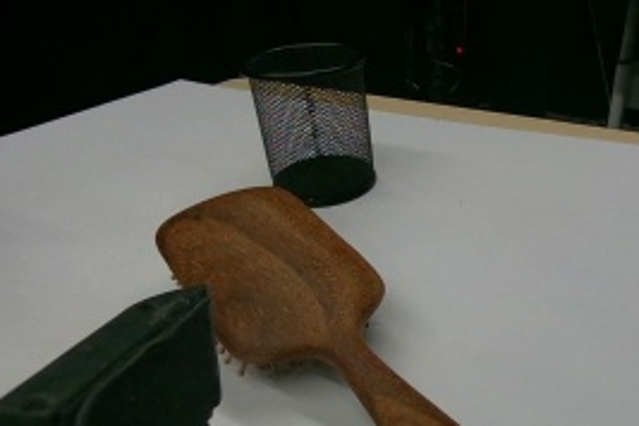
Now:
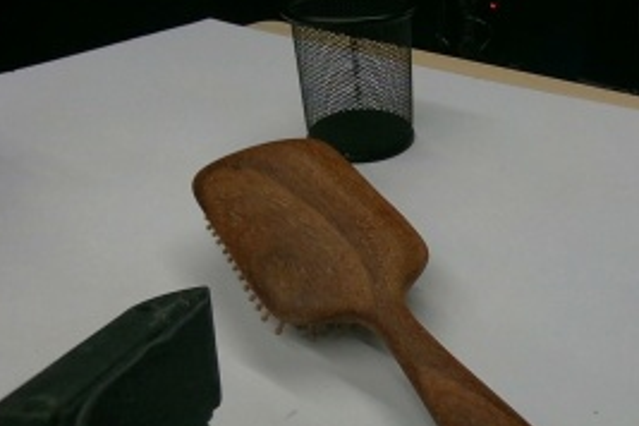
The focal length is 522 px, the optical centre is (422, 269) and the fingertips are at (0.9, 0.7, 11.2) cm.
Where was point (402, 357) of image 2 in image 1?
[358, 388]
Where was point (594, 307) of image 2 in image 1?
[553, 327]
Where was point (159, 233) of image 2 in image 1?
[126, 285]
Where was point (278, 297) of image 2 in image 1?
[238, 339]
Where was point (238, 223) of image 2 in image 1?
[198, 271]
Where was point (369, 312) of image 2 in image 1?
[325, 346]
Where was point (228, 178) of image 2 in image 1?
[189, 228]
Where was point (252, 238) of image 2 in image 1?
[212, 284]
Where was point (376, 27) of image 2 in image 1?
[328, 78]
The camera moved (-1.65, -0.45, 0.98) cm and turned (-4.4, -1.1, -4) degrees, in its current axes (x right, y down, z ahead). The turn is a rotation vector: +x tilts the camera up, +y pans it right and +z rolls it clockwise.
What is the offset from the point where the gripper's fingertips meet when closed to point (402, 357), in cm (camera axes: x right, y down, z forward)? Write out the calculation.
Match in image 1: (358, 388)
Lens distortion: small
With the camera's turn undone = (358, 388) rotated by (4.4, 1.1, 4) degrees = (362, 342)
Disparity in x = 362 − 402 = -40 px
Pixels from centre = 362 − 422 = -60 px
Depth = (focal length × move right − pixels from centre × move ahead) ÷ disparity = (522 × (-1.65) − (-60) × 0.98) ÷ (-40) = (-861.3 − (-58.8)) ÷ (-40) = -802.5 ÷ (-40) = 20.1 cm
Right of the camera = (x − centre x) × depth ÷ focal length = (402 − 422) × 20.1 ÷ 522 = -0.8 cm
Down from the camera = (y − centre y) × depth ÷ focal length = (357 − 269) × 20.1 ÷ 522 = 3.4 cm
Offset = (right, down, depth) − fingertips = (-0.8, 3.4, 20.1) − (0.9, 0.7, 11.2) = (-1.7, 2.7, 8.9) cm
Between the fingers? no
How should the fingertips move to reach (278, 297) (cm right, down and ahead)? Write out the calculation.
Match in image 1: (238, 339)
Lens distortion: small
With the camera's turn undone = (238, 339) rotated by (4.4, 1.1, 4) degrees = (247, 286)
Disparity in x = 247 − 278 = -31 px
Pixels from centre = 247 − 422 = -175 px
Depth = (focal length × move right − pixels from centre × move ahead) ÷ disparity = (522 × (-1.65) − (-175) × 0.98) ÷ (-31) = (-861.3 − (-171.5)) ÷ (-31) = -689.8 ÷ (-31) = 22.3 cm
Right of the camera = (x − centre x) × depth ÷ focal length = (278 − 422) × 22.3 ÷ 522 = -6.2 cm
Down from the camera = (y − centre y) × depth ÷ focal length = (297 − 269) × 22.3 ÷ 522 = 1.2 cm
Offset = (right, down, depth) − fingertips = (-6.2, 1.2, 22.3) − (0.9, 0.7, 11.2) = (-7.1, 0.5, 11.1) cm
Between the fingers? no
